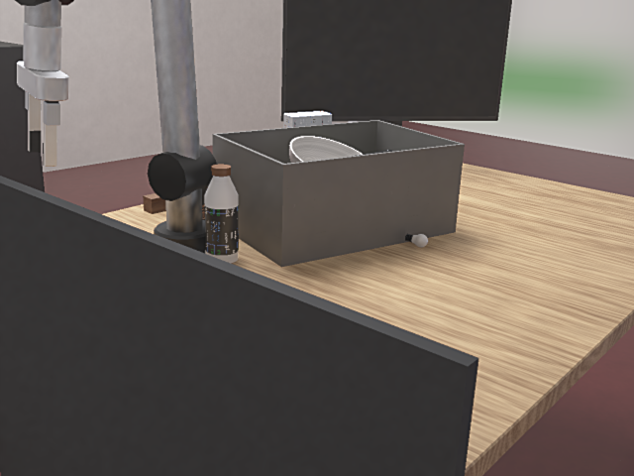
Prompt: I'm trying to figure out if the monitor @ (394, 59) or the bottle @ (222, 215) is closer to the camera. Which? Tell me briefly.
Response: Should be the bottle.

Prompt: checking depth order, point (181, 174) or the block @ (154, 203) nearer the camera? Answer in a sentence.
Response: It looks like point (181, 174) is nearer.

Prompt: Tell me how far into the scene point (191, 110) sits, measured from the camera. No need to be exact. Answer in a sentence.
Response: Its depth is about 114 centimetres.

Prompt: Which is the more faraway one, point (525, 344) or point (500, 184)? Answer in a sentence.
Response: Point (500, 184) is deeper.

Prompt: What is the true 3D distance from the monitor @ (394, 59) to the bottle @ (222, 215)? No need to be exact. Answer in a sentence.
Response: I'd say 81 centimetres.

Prompt: From the camera, how far is point (260, 146)? No need to be exact. Tell me briefly.
Response: 136 centimetres.

Prompt: What is the Euclidean distance between the block @ (154, 203) and point (181, 174)? No need to be exact. Answer in a sentence.
Response: They're about 28 centimetres apart.

Prompt: Tell me how far it is between point (415, 239) and point (525, 344). No need to be exact. Answer in a sentence.
Response: That's roughly 37 centimetres.

